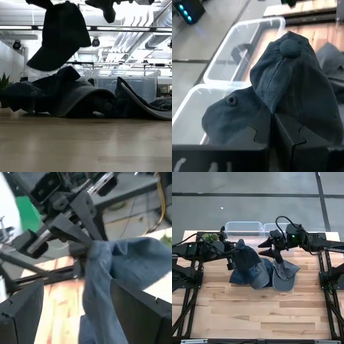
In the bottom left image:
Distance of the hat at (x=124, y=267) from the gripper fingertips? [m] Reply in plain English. The separation between the fingertips and the hat at (x=124, y=267) measures 0.084 m.
